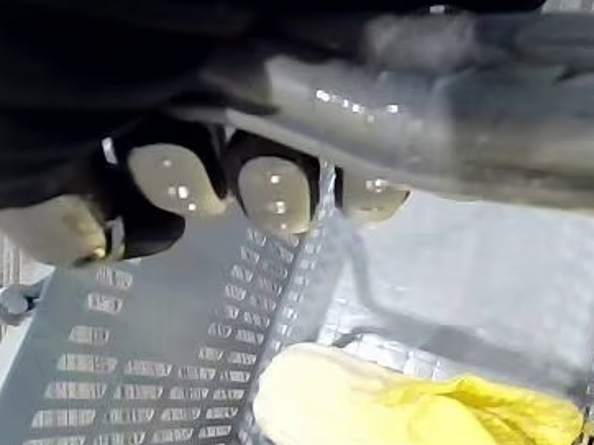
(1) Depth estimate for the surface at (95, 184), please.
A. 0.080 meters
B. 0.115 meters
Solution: A. 0.080 meters
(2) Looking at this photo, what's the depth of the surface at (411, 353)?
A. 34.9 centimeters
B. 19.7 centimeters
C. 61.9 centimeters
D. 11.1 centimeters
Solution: A. 34.9 centimeters
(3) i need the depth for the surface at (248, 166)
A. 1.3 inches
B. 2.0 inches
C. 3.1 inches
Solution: C. 3.1 inches
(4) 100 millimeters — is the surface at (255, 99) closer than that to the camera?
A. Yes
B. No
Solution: A. Yes
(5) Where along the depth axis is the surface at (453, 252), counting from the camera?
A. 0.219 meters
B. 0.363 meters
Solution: B. 0.363 meters
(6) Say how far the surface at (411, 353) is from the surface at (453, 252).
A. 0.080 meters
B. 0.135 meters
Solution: A. 0.080 meters
